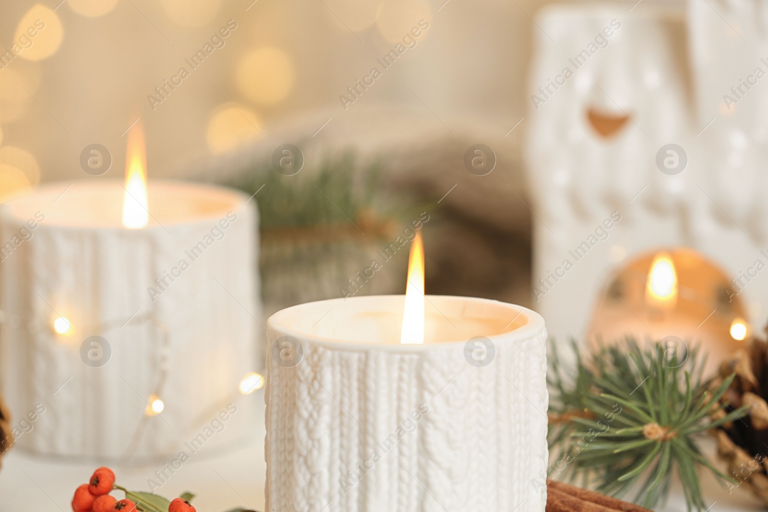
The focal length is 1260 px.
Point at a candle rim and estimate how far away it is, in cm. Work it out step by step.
Position in the image: (340, 343)
Endpoints: (267, 327), (543, 322)
Apparent size = √((543 − 267)² + (327 − 322)²) = 276 px
True size ≈ 8.0 cm
Depth = focal length × true size ÷ apparent size = 1260 × 8.0 ÷ 276 = 36.5 cm
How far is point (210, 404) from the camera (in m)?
0.487
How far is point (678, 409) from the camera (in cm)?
42.2
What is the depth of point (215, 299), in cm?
48.7
